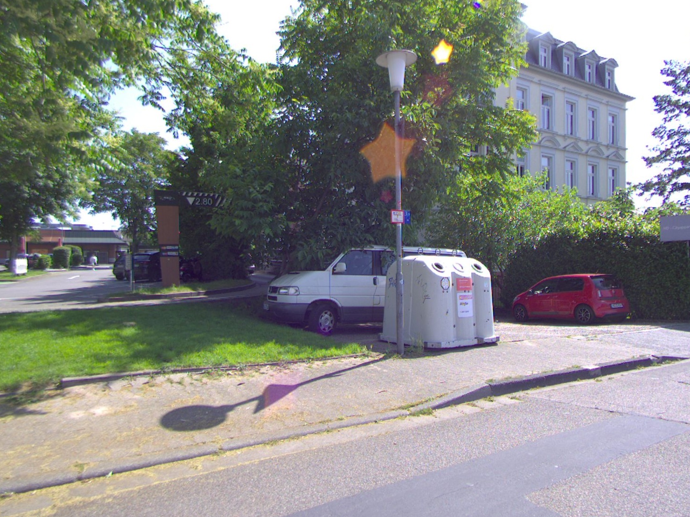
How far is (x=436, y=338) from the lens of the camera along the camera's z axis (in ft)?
24.2

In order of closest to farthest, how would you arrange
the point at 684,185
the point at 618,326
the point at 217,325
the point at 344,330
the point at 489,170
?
1. the point at 217,325
2. the point at 344,330
3. the point at 618,326
4. the point at 489,170
5. the point at 684,185

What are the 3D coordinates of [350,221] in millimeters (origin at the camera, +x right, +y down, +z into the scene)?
(112, -755, 9896)

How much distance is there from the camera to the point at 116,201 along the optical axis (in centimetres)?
5449

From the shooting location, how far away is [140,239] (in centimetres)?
6268

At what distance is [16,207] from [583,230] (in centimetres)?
3261

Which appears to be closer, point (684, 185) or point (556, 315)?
point (556, 315)

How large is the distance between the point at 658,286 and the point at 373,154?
9.92 metres

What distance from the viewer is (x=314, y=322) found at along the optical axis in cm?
901

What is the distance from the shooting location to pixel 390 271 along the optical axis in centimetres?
843

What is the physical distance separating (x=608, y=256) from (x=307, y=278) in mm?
10677

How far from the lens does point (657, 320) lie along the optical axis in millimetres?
11845

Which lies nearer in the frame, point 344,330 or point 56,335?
point 56,335

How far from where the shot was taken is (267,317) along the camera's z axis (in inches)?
369

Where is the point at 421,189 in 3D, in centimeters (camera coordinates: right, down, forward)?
(176, -154, 1067)

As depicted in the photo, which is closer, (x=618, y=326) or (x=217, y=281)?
(x=618, y=326)

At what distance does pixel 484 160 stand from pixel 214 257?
1401 cm

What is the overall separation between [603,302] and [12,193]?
1320 inches

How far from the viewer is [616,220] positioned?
48.9 feet

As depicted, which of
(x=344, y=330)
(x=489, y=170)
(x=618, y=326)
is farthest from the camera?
(x=489, y=170)

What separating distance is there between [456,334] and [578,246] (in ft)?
32.5

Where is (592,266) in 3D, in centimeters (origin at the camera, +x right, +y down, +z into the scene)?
(819, 26, 1514)

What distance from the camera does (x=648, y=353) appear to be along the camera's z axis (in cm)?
755
